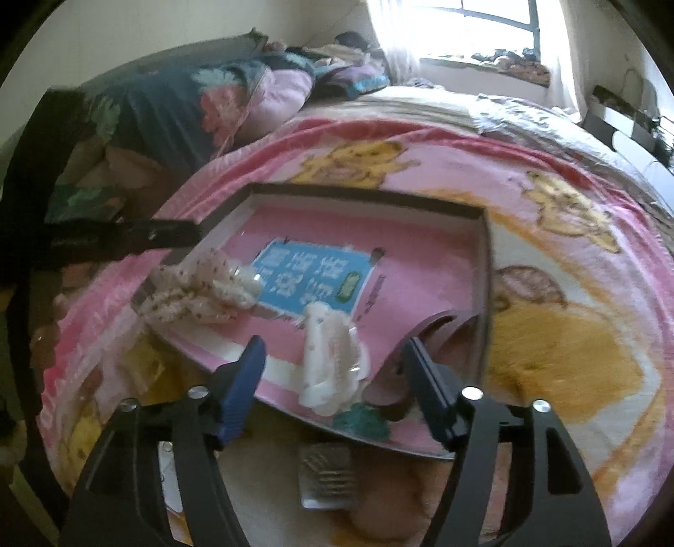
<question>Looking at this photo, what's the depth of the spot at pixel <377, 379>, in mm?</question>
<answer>146mm</answer>
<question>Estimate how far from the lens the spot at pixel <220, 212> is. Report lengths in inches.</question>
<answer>11.6in</answer>
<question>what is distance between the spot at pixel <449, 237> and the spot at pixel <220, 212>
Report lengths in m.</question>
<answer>0.269m</answer>
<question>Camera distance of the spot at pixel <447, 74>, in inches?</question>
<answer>66.9in</answer>
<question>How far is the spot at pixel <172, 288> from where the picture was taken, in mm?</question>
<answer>213mm</answer>
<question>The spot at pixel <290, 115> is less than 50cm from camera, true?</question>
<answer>no</answer>
